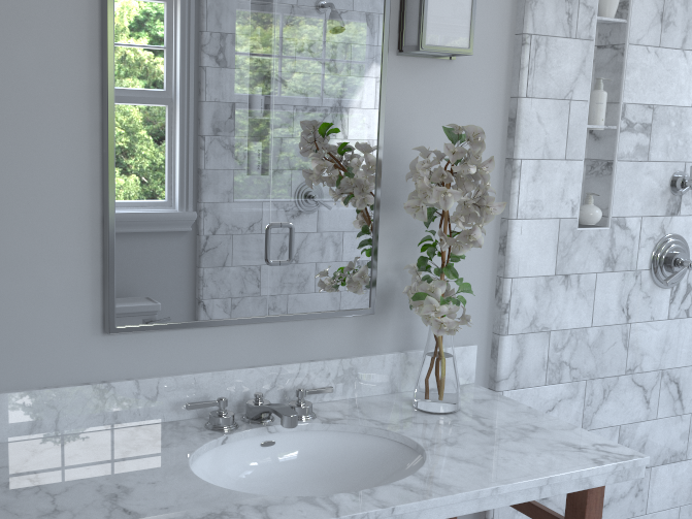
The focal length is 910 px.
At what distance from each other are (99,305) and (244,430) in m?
0.43

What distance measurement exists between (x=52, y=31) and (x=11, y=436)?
2.81 ft

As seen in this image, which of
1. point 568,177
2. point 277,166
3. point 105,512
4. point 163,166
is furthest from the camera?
point 568,177

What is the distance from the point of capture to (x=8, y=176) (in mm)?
1868

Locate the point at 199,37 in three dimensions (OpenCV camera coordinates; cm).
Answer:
(-32, -48, 201)

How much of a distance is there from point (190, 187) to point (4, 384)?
1.93 ft

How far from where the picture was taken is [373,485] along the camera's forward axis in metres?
2.06

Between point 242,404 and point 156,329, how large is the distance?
1.00 feet

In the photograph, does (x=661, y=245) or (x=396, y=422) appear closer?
(x=396, y=422)

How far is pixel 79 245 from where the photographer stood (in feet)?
6.44

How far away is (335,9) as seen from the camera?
85.2 inches

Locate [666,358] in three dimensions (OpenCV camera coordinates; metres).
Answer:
(1.63, 0.51, 4.71)

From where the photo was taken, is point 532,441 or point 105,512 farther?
point 532,441

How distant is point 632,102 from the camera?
17.6 feet

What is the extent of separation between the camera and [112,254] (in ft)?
6.47

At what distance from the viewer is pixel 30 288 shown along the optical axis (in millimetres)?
1920

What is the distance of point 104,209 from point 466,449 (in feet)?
3.12

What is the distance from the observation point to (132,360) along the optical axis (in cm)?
206

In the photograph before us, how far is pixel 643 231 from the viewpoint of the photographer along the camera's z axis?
5.03m

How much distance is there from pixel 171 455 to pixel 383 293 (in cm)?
75

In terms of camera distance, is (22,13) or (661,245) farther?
(661,245)

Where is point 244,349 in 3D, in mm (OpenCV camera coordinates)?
(-245, 218, 2201)

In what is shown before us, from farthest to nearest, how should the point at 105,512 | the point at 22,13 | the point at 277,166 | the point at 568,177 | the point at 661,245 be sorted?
the point at 568,177
the point at 661,245
the point at 277,166
the point at 22,13
the point at 105,512
